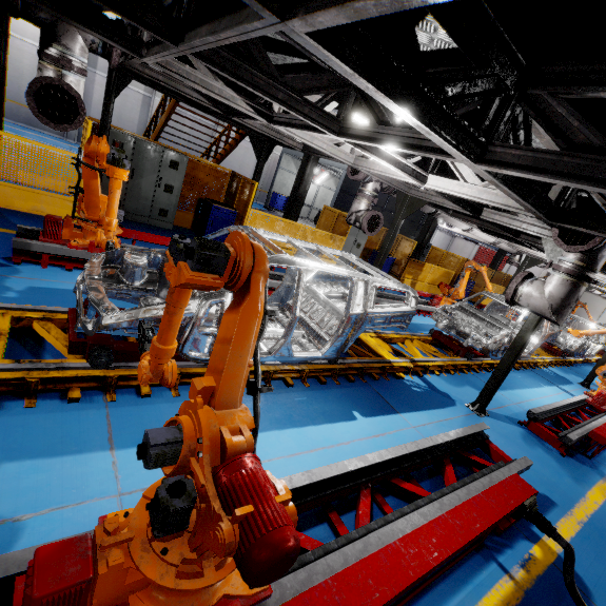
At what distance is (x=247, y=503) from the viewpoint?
166 cm

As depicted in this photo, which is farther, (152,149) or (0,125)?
(152,149)

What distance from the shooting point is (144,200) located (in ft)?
32.3

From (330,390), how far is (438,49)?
436 centimetres

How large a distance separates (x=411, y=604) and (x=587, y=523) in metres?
3.55

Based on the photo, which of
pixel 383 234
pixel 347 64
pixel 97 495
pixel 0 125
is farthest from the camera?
pixel 383 234

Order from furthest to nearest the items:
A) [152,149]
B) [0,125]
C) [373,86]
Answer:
[152,149] > [0,125] > [373,86]

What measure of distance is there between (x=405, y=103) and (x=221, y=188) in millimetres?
10100

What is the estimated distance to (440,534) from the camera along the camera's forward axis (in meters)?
2.65

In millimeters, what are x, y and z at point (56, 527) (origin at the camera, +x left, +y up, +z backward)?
(1704, -1557, -2379)

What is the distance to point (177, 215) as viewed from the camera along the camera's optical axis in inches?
439

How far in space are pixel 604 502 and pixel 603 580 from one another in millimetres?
2004

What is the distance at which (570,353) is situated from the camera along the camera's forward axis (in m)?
13.6

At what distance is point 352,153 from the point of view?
701 centimetres

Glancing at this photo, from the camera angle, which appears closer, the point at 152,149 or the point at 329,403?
the point at 329,403

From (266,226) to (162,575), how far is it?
32.1 feet

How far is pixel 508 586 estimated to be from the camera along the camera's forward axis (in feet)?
10.3

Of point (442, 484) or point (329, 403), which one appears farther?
point (329, 403)

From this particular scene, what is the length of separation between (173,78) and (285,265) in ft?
16.7

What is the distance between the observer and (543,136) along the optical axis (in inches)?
131

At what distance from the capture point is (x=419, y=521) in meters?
2.99

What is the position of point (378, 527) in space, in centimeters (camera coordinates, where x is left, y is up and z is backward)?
(-66, -196, -288)

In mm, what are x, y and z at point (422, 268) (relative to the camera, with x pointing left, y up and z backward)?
(-5667, 1640, -15807)
